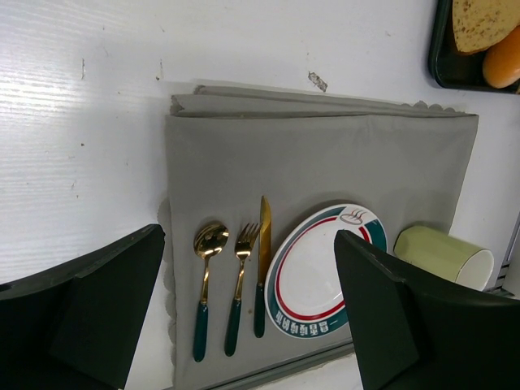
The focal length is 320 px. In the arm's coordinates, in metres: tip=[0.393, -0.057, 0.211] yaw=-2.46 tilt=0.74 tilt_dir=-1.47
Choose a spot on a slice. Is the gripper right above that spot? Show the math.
Slice: pixel (483, 22)
Where the gripper would land: (170, 167)
Error right in the image ~ 0.392 m
Error up in the image ~ 0.160 m
Image right, in the arm's axes = (cos(yaw), sin(yaw)) = (cos(-2.46), sin(-2.46)) = (-0.777, -0.630)
Image up, in the arm's axes = (-sin(yaw), cos(yaw)) = (0.630, -0.777)
Move = error right * image right + error up * image up = 0.392 * (-0.777, -0.630) + 0.160 * (0.630, -0.777) = (-0.204, -0.371) m
Goal = tip + move = (0.393, -0.057) + (-0.204, -0.371) = (0.189, -0.428) m
Length of the move = sqrt((-0.204)**2 + (-0.371)**2) = 0.423 m
Lined up (within 0.02 m)? 0.423 >= 0.02, so no
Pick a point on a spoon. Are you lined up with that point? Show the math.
Spoon: pixel (212, 239)
Where the gripper would land: (170, 167)
Error right in the image ~ 0.039 m
Error up in the image ~ -0.082 m
Image right, in the arm's axes = (cos(yaw), sin(yaw)) = (cos(-2.46), sin(-2.46)) = (-0.777, -0.630)
Image up, in the arm's axes = (-sin(yaw), cos(yaw)) = (0.630, -0.777)
Move = error right * image right + error up * image up = 0.039 * (-0.777, -0.630) + (-0.082) * (0.630, -0.777) = (-0.082, 0.039) m
Goal = tip + move = (0.393, -0.057) + (-0.082, 0.039) = (0.311, -0.018) m
Length of the move = sqrt((-0.082)**2 + 0.039**2) = 0.091 m
Lined up (within 0.02 m)? 0.091 >= 0.02, so no
